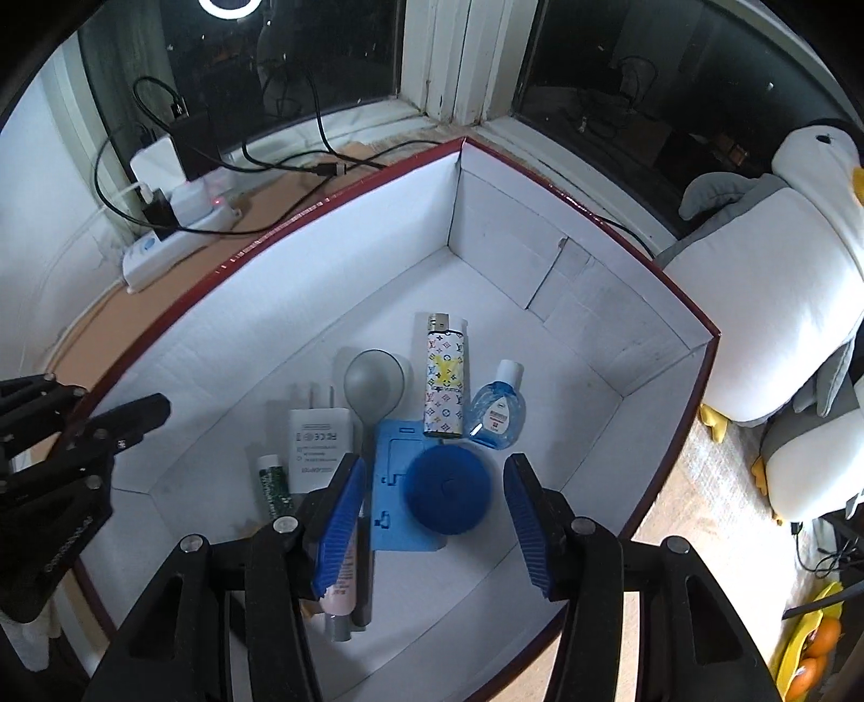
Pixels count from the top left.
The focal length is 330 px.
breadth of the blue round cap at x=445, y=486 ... 4.9 centimetres
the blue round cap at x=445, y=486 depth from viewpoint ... 17.5 centimetres
